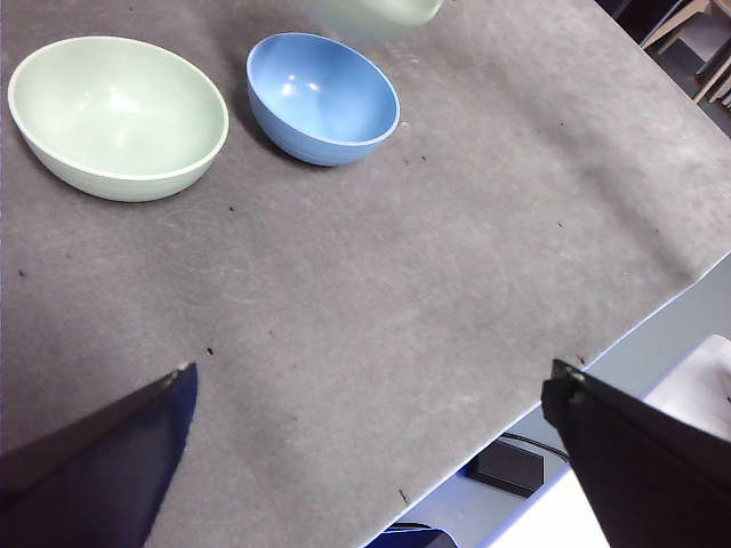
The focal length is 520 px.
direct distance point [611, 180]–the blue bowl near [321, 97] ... 15 inches
